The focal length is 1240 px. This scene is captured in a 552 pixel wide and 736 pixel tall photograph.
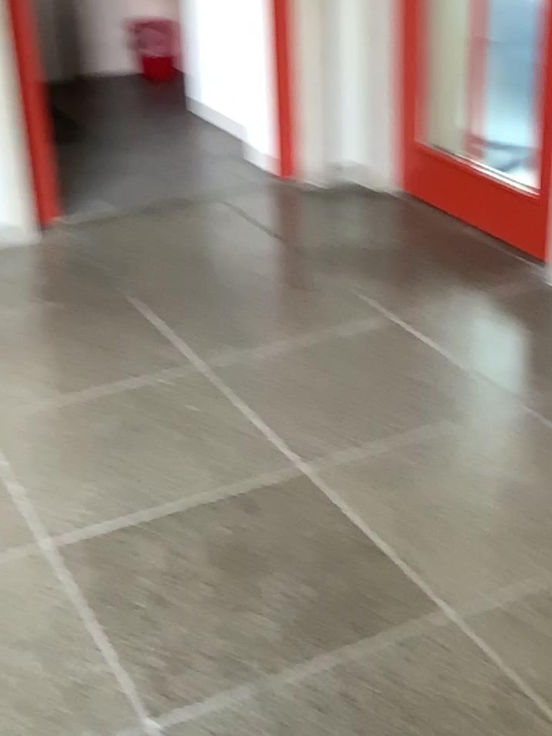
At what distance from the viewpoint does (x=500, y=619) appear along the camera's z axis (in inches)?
101

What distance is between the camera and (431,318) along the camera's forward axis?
3.94m

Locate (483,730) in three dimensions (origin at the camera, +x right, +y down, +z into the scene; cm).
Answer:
(39, 67, 228)

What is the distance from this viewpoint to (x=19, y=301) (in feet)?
13.8

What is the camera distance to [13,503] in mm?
3055

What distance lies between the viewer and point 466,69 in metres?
4.78

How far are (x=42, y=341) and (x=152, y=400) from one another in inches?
22.3

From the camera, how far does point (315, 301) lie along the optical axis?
162 inches

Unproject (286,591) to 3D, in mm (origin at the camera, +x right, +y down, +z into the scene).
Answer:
(23, 485, 2686)

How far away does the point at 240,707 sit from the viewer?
2366 mm

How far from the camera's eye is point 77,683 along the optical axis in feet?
8.03

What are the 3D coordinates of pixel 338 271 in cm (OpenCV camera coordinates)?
(22, -34, 434)

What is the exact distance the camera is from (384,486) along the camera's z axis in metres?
3.05
